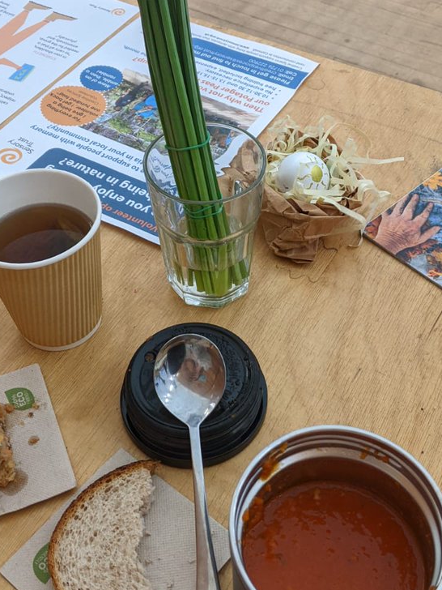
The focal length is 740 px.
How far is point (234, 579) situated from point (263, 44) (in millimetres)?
744

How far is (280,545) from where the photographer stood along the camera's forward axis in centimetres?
48

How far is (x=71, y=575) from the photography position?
1.77ft

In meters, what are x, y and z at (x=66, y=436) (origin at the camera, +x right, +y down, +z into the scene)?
(-0.13, 0.12, 0.62)

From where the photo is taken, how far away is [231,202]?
0.66m

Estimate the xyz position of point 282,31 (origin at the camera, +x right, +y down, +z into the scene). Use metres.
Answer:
(0.16, -0.71, 1.97)

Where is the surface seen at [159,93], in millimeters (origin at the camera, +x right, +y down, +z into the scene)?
(-49, -160, 583)

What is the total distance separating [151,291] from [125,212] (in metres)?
0.11

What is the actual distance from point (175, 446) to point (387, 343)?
22 cm

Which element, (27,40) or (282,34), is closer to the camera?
(27,40)

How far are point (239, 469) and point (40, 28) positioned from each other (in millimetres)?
703

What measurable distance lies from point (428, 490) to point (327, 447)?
0.07 metres

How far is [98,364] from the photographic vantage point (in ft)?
2.18

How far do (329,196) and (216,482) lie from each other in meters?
0.30

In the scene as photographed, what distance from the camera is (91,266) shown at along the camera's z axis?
62 cm

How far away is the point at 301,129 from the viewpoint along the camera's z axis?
2.72ft

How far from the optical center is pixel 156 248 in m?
0.76

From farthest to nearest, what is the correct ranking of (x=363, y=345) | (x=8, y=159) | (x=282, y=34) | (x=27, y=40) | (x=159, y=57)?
1. (x=282, y=34)
2. (x=27, y=40)
3. (x=8, y=159)
4. (x=363, y=345)
5. (x=159, y=57)

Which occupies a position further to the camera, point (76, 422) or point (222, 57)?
point (222, 57)

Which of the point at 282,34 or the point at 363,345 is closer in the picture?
the point at 363,345

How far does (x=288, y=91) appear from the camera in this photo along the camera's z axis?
0.90 meters

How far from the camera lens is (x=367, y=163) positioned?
78cm

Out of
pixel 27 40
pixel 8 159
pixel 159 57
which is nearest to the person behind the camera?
pixel 159 57
